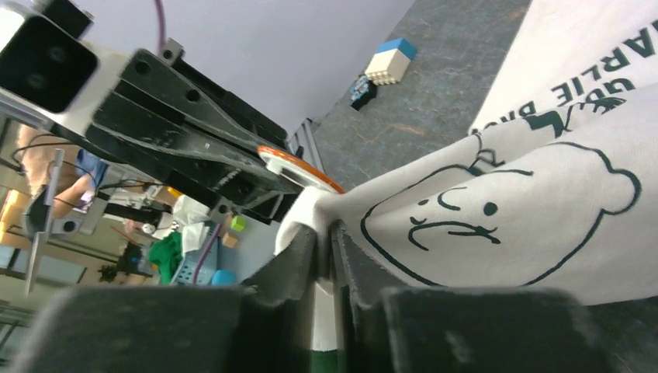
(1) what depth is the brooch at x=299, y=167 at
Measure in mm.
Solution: 151 mm
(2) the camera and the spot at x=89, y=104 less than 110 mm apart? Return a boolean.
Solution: false
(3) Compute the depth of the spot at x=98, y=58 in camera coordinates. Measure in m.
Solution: 0.197 m
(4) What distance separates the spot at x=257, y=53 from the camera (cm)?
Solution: 67.2 cm
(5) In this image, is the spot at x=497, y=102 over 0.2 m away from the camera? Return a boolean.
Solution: true
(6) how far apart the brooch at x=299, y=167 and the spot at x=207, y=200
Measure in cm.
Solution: 10.5 cm
